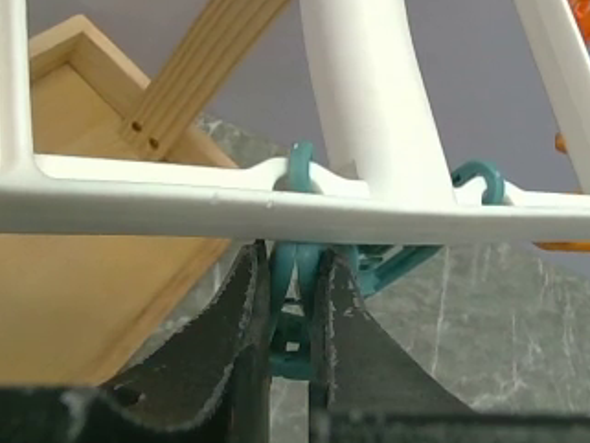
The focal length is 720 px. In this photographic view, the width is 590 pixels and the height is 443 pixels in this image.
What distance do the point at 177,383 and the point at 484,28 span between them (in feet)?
2.07

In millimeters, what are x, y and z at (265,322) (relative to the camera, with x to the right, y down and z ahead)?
(-4, 14, 103)

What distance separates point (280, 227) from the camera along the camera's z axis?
0.13 m

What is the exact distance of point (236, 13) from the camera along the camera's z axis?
0.52 m

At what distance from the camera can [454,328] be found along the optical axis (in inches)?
31.68

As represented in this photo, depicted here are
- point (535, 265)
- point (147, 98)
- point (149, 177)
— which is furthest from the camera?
point (535, 265)

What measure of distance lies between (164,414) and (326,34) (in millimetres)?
103

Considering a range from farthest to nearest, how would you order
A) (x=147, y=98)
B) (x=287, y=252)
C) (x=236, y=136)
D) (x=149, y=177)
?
(x=236, y=136), (x=147, y=98), (x=287, y=252), (x=149, y=177)

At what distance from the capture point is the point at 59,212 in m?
0.11

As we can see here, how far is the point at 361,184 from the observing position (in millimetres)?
139

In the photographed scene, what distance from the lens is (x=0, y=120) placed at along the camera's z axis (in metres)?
0.11

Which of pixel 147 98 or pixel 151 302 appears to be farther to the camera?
pixel 147 98

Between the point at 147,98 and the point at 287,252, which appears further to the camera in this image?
the point at 147,98

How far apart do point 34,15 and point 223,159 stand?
215mm

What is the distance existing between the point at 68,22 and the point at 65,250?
0.20m

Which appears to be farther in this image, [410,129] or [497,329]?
[497,329]

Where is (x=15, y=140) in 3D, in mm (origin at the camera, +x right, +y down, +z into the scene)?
(-40, -12, 104)

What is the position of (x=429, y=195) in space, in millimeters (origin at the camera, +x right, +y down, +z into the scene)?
(27, -5, 141)

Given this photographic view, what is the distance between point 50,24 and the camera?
657mm

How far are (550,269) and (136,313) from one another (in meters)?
0.62

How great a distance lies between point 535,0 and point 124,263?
1.492 feet

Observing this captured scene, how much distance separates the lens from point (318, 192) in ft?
0.42

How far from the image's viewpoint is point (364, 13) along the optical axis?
15.2cm
